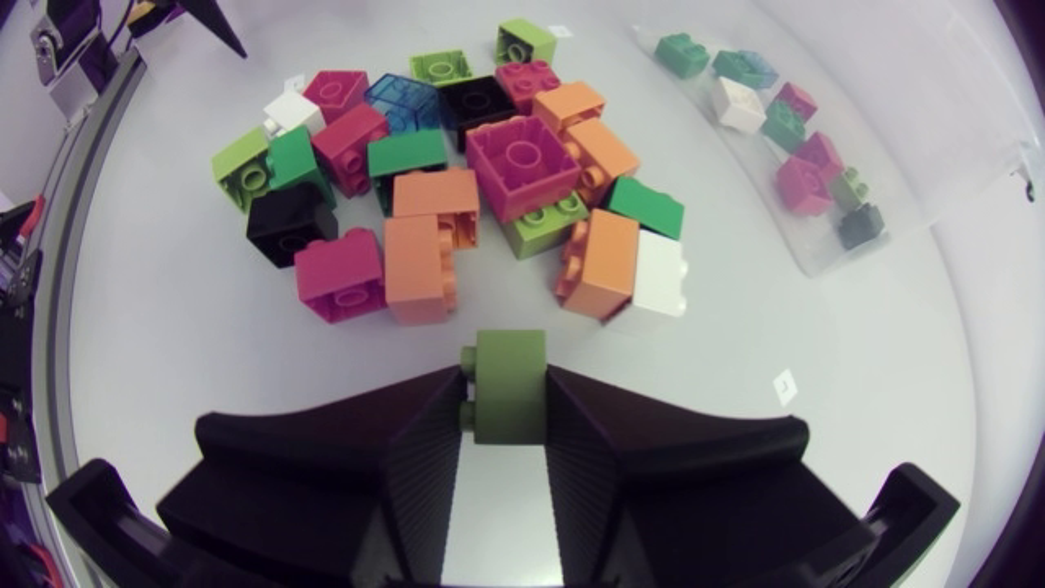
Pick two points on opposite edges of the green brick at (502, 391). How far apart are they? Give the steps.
Actual size ≈ 3.1 cm
Edge pixels: (502, 330), (502, 445)
Size in the image = 445 - 330 = 115 px
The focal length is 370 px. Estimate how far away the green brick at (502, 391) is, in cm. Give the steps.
Distance from the camera = focal length · actual size / size in the image = 370 · 3.1 / 115 = 10.0 cm
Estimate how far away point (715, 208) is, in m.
0.185
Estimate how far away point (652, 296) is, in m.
0.124
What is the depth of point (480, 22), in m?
0.237
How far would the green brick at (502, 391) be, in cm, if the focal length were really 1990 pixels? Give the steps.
Distance from the camera = focal length · actual size / size in the image = 1990 · 3.1 / 115 = 53.6 cm
